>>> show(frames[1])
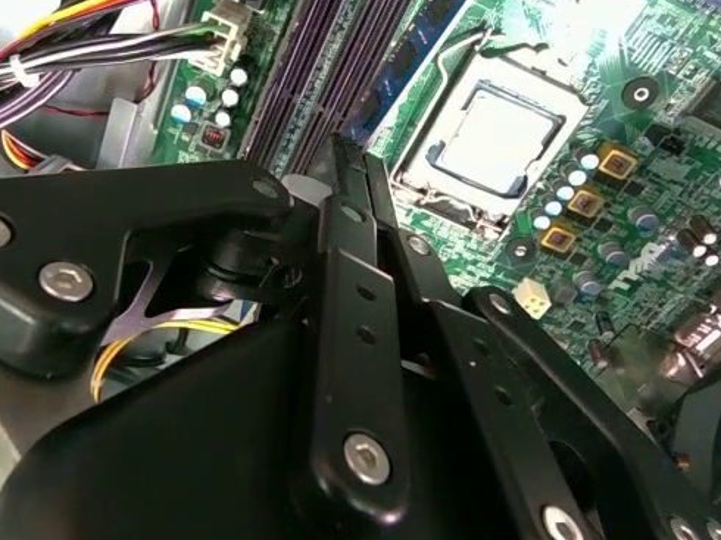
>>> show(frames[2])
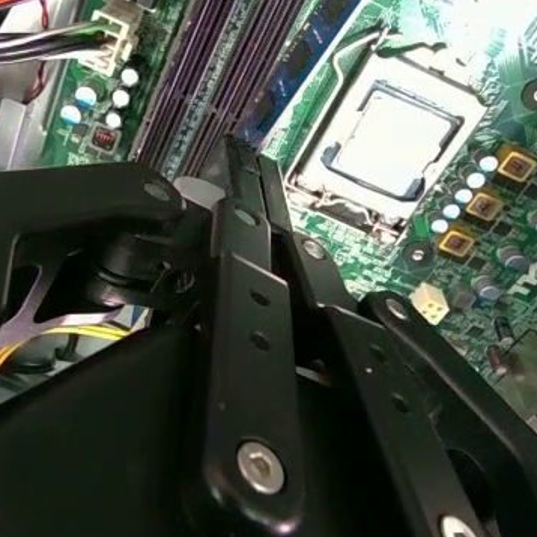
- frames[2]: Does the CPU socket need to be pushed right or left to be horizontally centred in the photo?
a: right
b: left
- b
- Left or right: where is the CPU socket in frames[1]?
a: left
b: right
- b
